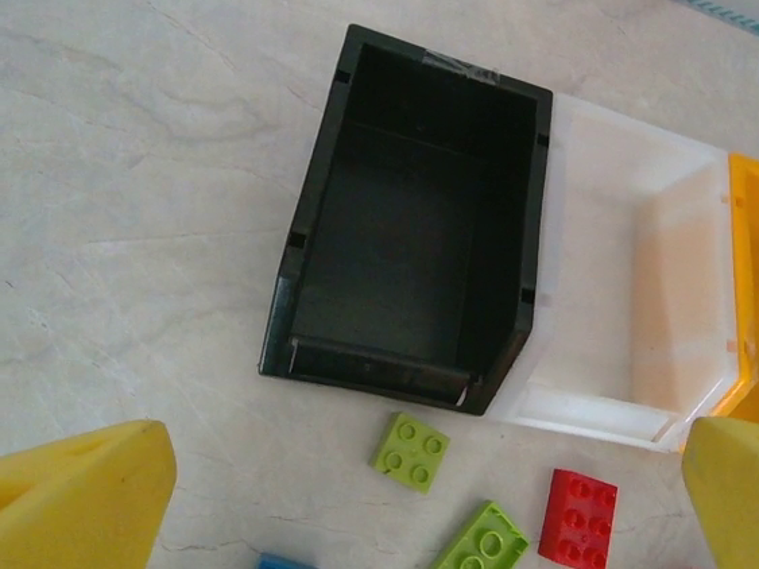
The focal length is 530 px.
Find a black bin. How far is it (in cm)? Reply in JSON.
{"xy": [405, 258], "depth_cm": 32.7}
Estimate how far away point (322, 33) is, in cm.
36.2
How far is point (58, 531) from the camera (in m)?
0.066
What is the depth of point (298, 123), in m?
0.337
